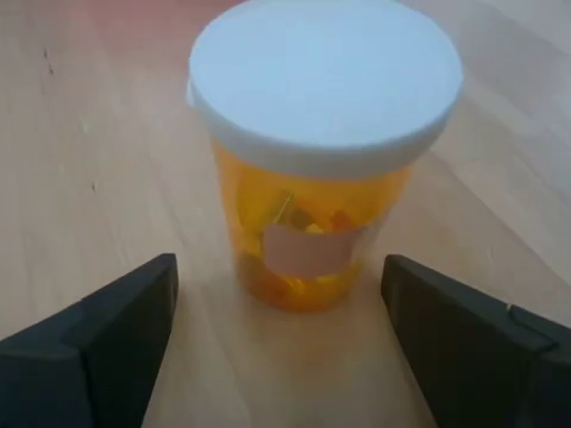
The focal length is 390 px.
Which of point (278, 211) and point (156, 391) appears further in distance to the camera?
point (156, 391)

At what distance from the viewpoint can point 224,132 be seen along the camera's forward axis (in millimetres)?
60

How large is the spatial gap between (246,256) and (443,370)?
0.05m

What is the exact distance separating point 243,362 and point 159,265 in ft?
0.11

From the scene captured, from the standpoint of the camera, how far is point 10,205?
12.1 centimetres

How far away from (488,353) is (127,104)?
0.15 meters

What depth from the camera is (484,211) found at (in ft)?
0.43

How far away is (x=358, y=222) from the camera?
7.4 cm

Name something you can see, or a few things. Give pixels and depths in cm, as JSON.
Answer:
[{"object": "upright bottle", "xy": [322, 142], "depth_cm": 5.4}]

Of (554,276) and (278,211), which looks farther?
(554,276)

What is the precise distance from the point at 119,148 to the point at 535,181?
0.15 m

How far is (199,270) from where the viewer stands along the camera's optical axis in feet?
0.37

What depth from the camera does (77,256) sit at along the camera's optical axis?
11.2cm

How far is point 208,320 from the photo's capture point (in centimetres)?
10.3

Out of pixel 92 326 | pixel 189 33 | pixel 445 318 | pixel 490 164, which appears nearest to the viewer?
pixel 92 326

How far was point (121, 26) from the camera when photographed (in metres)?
0.19

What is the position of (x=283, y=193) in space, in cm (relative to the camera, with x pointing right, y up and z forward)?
(0.0, 0.3, 6.5)

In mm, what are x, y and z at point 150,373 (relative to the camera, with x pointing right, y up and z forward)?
(-30, -36, 83)
